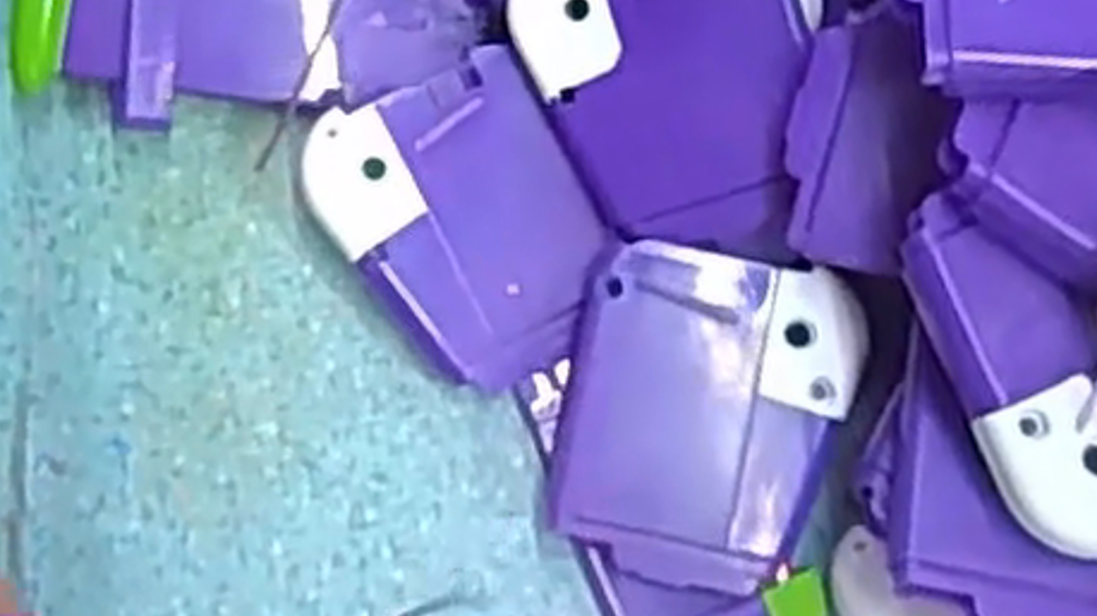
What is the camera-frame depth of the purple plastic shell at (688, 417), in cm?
31.6
